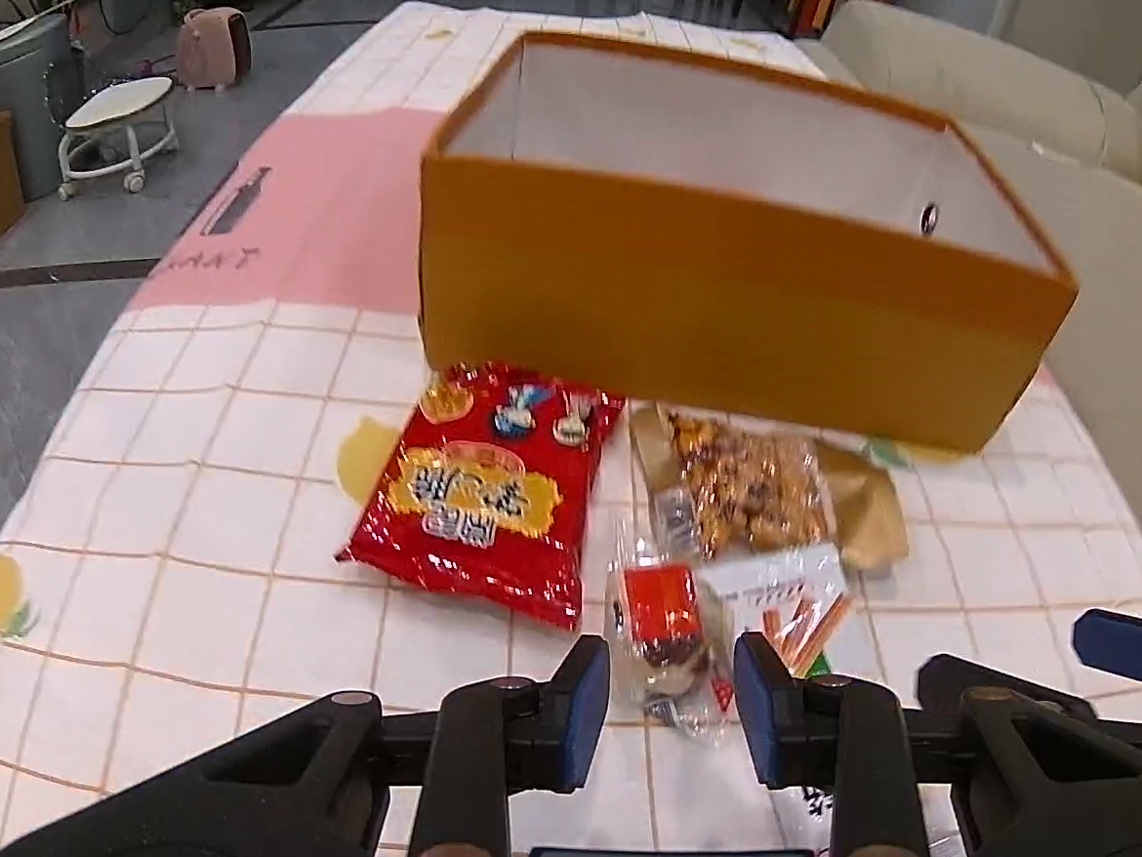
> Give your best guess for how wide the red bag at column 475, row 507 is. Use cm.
Approximately 7.9 cm
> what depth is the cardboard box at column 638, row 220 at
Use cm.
Approximately 27.5 cm
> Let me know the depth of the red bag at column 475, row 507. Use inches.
Approximately 10.3 in
